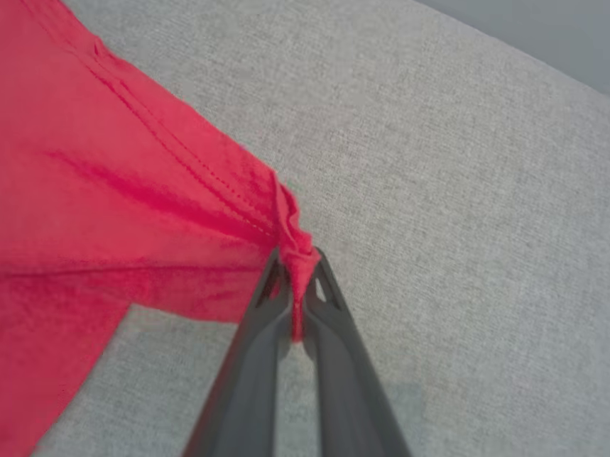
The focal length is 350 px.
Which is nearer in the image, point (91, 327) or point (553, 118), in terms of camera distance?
point (91, 327)

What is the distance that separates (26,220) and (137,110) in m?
0.068

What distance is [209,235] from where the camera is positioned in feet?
0.514

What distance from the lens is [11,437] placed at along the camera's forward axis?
0.433 ft

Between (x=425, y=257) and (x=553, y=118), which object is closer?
(x=425, y=257)

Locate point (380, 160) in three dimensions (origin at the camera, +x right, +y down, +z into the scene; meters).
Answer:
(0.039, -0.036, 0.187)

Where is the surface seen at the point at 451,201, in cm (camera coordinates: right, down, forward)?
(7.8, -1.5, 19.1)

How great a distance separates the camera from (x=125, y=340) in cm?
14.8

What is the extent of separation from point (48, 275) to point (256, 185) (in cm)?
9.9

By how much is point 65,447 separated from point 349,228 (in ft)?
0.520

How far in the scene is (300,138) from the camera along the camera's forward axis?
179mm

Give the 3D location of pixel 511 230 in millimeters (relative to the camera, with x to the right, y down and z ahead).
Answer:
(112, 1, 195)

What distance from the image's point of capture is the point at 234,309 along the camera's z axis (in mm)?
156

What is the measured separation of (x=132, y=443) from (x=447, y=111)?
230 millimetres

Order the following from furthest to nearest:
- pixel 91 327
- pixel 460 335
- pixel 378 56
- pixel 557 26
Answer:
1. pixel 557 26
2. pixel 378 56
3. pixel 460 335
4. pixel 91 327

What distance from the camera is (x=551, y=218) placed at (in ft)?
0.666

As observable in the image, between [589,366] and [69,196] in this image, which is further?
[589,366]

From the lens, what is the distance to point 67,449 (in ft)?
0.456

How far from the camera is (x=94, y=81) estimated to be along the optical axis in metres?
0.157

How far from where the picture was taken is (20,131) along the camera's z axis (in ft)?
0.480

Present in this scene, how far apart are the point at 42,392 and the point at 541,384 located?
0.777 ft

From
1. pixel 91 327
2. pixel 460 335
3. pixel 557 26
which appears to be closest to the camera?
pixel 91 327

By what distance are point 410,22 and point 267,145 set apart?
0.415ft
